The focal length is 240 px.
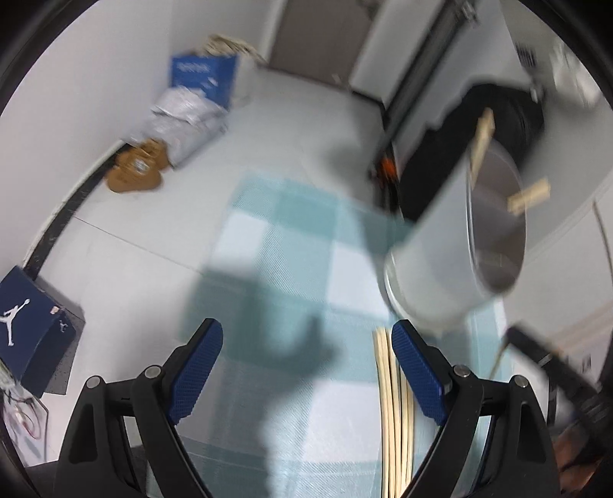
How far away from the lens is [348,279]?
0.242 metres

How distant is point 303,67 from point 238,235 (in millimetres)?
2397

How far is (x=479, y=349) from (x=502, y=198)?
0.201m

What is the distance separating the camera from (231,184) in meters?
0.829

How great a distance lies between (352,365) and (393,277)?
3.85 inches

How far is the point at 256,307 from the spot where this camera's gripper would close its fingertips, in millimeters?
80

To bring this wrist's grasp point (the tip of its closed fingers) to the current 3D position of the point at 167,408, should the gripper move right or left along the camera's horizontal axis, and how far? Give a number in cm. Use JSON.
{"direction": "left", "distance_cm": 4.4}

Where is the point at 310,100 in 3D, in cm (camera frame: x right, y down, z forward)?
(3.6, -122.2, 149.2)

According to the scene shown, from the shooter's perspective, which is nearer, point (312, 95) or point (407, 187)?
point (407, 187)

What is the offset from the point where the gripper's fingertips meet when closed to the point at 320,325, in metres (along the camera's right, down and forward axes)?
(0.013, 0.022, 0.077)

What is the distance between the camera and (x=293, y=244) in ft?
0.799

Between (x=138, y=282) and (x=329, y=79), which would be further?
(x=329, y=79)

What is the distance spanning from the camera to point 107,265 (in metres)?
0.535

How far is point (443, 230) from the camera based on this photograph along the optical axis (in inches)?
6.49

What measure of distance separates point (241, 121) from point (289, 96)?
2.070 feet

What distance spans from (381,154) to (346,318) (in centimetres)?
99.0

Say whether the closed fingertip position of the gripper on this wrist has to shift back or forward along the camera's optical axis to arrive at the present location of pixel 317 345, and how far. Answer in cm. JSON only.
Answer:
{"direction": "forward", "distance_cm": 6.6}

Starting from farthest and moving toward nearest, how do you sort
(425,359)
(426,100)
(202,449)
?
(426,100), (202,449), (425,359)

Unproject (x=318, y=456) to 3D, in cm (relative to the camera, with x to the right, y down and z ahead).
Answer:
(1.0, 15.8, 14.4)

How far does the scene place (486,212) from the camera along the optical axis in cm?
15.7

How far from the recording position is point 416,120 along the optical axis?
97.7 centimetres

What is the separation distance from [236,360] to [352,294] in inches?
5.06

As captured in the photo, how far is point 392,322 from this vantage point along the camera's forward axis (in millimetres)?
231

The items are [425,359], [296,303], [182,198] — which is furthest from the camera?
[182,198]

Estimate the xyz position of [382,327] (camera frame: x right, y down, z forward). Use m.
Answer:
(0.077, 0.066, 0.223)

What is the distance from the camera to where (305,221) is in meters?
0.265

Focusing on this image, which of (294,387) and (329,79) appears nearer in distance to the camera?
(294,387)
